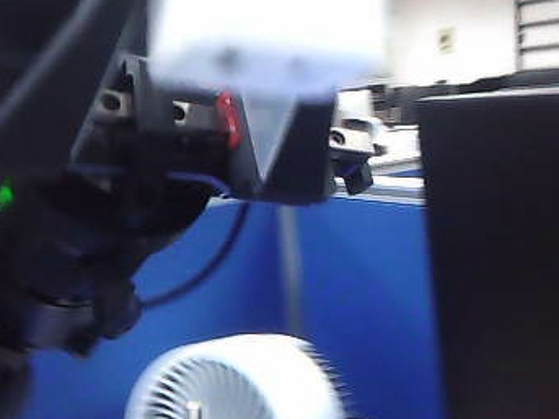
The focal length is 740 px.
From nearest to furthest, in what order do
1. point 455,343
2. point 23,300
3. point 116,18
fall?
1. point 116,18
2. point 23,300
3. point 455,343

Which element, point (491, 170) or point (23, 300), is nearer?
point (23, 300)

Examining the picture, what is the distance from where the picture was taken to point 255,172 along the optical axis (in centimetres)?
23.3

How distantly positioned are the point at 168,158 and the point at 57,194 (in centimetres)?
3.4

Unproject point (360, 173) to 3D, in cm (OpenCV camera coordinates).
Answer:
(2.8, -1.3, 25.9)

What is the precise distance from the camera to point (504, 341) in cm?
51.1

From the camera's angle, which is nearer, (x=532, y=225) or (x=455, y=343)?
(x=532, y=225)

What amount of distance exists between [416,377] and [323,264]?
17.3 centimetres

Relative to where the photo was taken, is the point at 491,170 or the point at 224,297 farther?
the point at 224,297

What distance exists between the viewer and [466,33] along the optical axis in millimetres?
5534

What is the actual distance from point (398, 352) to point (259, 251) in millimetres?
221

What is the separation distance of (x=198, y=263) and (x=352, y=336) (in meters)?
0.201

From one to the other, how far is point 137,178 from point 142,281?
2.072 feet

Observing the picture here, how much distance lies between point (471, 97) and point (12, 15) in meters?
0.363

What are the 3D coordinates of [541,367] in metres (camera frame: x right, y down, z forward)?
(0.171, 0.103, 0.491)

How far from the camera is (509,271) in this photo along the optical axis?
0.493m

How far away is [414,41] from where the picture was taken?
568.0 centimetres

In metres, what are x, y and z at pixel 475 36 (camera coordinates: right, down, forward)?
(1.442, -1.276, 5.506)

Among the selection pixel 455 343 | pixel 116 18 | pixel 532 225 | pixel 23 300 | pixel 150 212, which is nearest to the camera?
pixel 116 18

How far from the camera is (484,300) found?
0.516 meters

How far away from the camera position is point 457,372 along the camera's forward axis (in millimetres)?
554

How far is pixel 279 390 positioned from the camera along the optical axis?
71.3 centimetres

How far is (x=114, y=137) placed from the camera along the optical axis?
21.5cm
